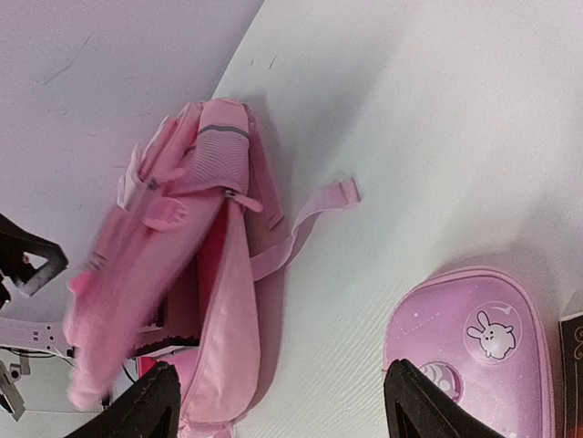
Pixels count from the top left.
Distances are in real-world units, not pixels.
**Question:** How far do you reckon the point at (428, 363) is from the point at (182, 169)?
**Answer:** 27.0 cm

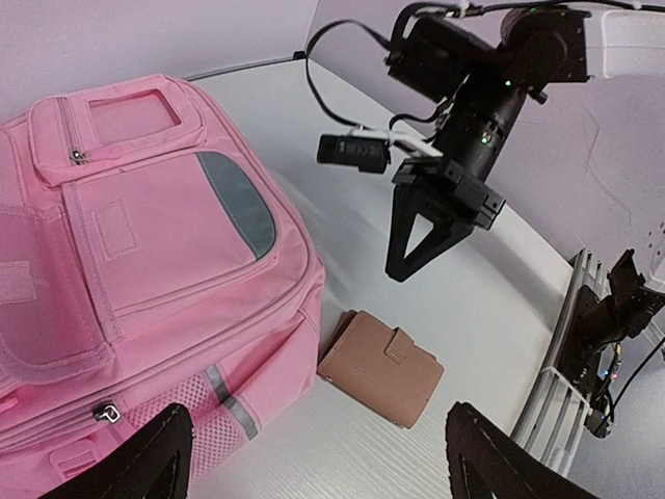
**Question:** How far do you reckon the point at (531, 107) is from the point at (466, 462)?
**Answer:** 59.5 cm

